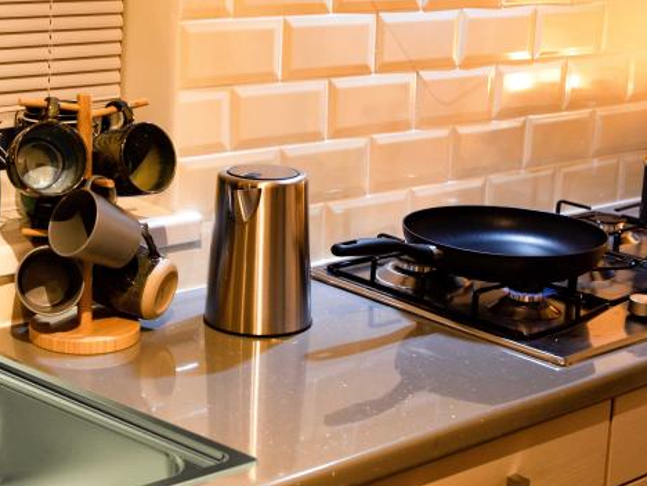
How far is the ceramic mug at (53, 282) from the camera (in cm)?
182.5
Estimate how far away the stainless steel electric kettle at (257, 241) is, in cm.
193.1
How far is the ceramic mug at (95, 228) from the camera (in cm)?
180.0
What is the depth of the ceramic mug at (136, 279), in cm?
188.2
